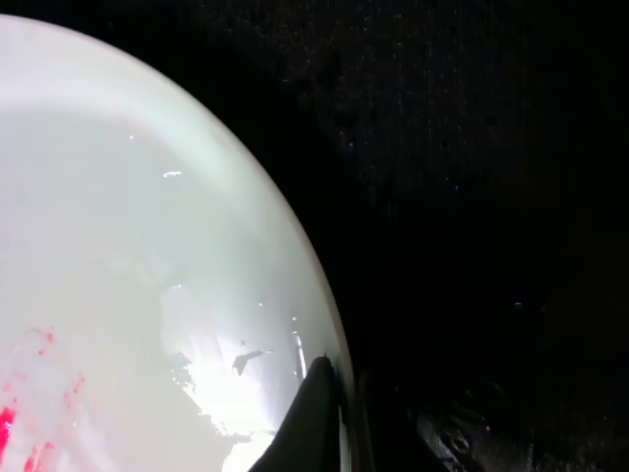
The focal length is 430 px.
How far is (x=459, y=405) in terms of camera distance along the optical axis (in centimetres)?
9.7

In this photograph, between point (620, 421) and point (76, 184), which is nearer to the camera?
point (620, 421)

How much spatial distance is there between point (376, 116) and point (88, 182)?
0.078 metres

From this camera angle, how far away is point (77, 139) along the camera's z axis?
4.53 inches

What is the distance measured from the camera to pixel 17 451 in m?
0.127

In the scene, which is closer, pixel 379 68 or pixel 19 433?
pixel 379 68

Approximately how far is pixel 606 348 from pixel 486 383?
2.7 centimetres

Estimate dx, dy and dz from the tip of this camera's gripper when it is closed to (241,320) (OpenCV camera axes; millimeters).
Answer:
(-22, -13, 12)

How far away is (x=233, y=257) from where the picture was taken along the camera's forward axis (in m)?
0.107

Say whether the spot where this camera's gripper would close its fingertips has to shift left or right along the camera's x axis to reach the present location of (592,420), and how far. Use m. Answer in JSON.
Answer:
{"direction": "right", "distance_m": 0.058}

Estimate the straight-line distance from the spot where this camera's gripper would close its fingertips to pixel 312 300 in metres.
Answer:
0.020

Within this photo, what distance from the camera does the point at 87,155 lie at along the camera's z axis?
115 mm

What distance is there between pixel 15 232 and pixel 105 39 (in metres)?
0.059

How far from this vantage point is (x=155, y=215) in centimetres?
11.2

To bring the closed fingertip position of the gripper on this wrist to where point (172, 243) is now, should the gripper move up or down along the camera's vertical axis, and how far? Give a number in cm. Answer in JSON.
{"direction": "up", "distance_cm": 3.3}

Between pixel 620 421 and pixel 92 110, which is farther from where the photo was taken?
pixel 92 110

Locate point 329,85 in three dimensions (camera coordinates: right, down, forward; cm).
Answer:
(0.4, -3.5, 9.9)

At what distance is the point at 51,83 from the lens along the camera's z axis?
11.4cm

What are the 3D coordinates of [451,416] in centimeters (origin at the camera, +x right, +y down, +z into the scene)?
(3.2, 4.2, 9.8)

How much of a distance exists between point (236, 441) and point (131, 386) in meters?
0.032

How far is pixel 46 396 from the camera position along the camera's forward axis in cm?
12.3

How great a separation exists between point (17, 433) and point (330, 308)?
0.102 m

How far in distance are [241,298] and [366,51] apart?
0.215 ft

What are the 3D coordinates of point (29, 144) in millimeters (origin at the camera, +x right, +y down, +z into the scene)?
(-78, -25, 119)

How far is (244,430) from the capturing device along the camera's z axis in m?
0.109
